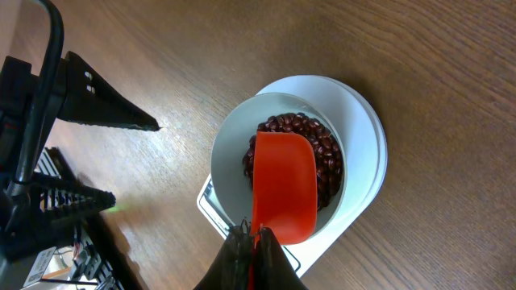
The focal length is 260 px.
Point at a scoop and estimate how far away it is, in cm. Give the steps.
Location: (282, 185)
Endpoints: (283, 244), (287, 133)
Size in the image = sqrt((287 - 283)**2 + (244 - 133)**2) = 111 px
Physical size ~ 5.1 cm
Distance from the camera = focal length * physical size / size in the image = 260 * 5.1 / 111 = 11.9 cm
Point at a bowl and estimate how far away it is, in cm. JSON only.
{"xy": [230, 153], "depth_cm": 25.0}
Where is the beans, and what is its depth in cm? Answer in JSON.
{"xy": [324, 153], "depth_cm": 21.9}
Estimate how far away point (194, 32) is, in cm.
36.1
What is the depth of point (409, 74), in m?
0.230
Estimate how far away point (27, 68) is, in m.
0.175
